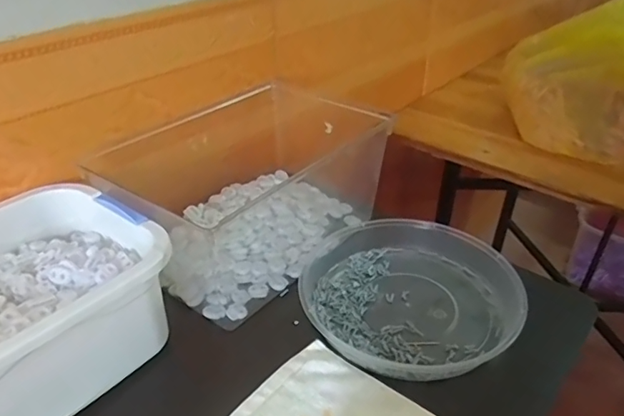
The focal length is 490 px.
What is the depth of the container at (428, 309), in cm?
53.5
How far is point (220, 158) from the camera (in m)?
0.537
